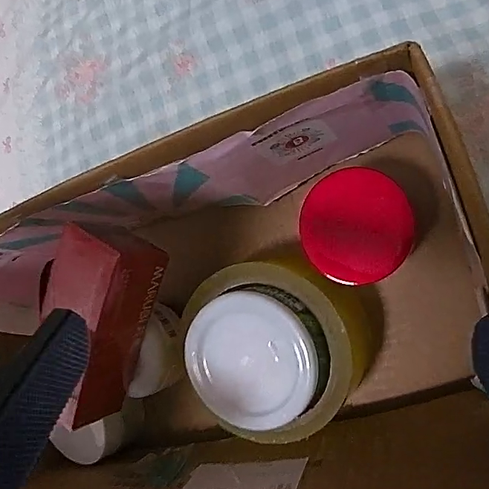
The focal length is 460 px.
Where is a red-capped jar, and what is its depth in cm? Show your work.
Position in the image: (357, 225)
Opposite edges: (328, 175), (385, 278)
Apparent size = √((385 - 328)² + (278 - 175)²) = 118 px
Actual size ≈ 5.0 cm
Depth = focal length · actual size / apparent size = 460 · 5.0 / 118 = 19.5 cm
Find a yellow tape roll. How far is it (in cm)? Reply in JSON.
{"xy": [344, 311], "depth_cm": 20.0}
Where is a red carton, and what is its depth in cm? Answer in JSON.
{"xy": [117, 318], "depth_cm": 19.6}
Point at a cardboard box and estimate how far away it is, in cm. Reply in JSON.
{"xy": [351, 481], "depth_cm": 15.7}
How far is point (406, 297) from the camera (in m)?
0.216
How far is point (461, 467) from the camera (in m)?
0.137
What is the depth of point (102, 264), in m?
0.188
